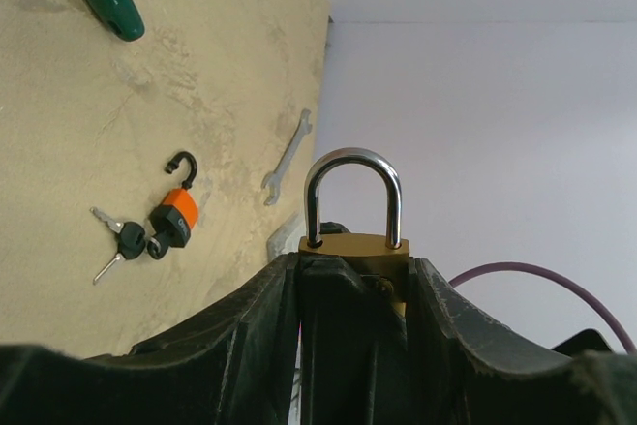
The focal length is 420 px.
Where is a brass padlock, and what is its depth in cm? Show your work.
Position in the image: (375, 255)
Edge pixels: (306, 224), (398, 232)
Apparent span = √((398 − 306)² + (232 − 224)²) = 92 px
Real span ≈ 3.0 cm
Depth = focal length × real span ÷ apparent span = 420 × 3.0 ÷ 92 = 13.7 cm
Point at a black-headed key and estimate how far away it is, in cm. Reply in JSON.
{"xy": [130, 231], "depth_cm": 35.2}
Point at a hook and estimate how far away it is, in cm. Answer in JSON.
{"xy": [184, 154], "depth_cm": 42.4}
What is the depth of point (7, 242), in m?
0.26
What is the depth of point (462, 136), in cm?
82.9
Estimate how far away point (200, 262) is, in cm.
47.6
